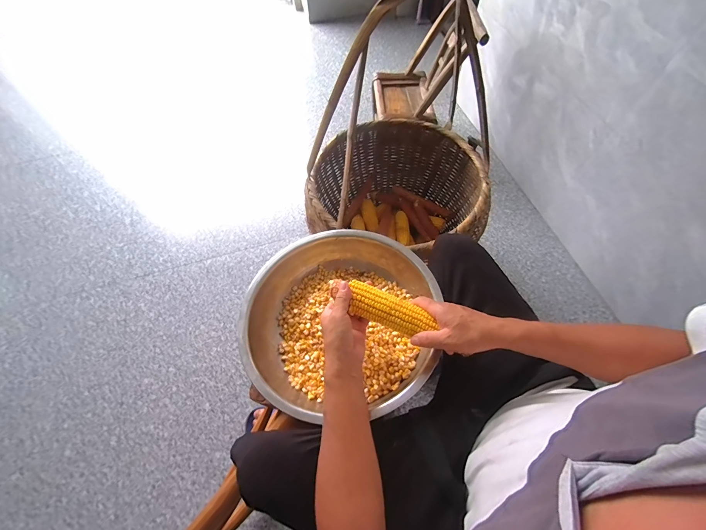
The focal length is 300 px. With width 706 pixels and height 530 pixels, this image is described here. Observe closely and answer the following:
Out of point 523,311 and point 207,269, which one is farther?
point 207,269

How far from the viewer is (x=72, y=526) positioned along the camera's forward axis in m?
0.770

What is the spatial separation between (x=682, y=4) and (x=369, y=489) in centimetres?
102.8

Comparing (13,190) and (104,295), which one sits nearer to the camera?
(104,295)

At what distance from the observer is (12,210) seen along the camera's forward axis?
1.208m

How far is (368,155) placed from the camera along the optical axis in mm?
1026

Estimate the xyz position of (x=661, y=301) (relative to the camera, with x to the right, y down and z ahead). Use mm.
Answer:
(828, 97, 815)

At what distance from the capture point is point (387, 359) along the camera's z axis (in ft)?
1.803

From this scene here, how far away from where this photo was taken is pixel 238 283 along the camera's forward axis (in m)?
1.077

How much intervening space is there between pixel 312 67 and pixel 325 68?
0.254 ft

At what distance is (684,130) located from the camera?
657 millimetres

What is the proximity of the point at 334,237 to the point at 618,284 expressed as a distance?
89.3cm

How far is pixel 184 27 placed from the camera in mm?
1834

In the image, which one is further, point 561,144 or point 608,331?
point 561,144

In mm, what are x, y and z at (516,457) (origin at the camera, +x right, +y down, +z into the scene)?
(172, 202, 319)

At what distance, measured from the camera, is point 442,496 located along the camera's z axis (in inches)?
16.20

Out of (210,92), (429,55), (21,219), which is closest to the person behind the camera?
(21,219)

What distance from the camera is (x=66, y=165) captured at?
4.385ft

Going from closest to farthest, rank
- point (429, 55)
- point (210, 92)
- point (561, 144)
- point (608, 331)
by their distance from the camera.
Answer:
point (608, 331)
point (561, 144)
point (429, 55)
point (210, 92)

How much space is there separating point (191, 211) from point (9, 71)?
1718 mm

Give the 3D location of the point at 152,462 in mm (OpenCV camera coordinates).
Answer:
(-549, 540, 832)

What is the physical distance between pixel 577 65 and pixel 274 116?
1216 mm

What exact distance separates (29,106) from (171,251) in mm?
1349
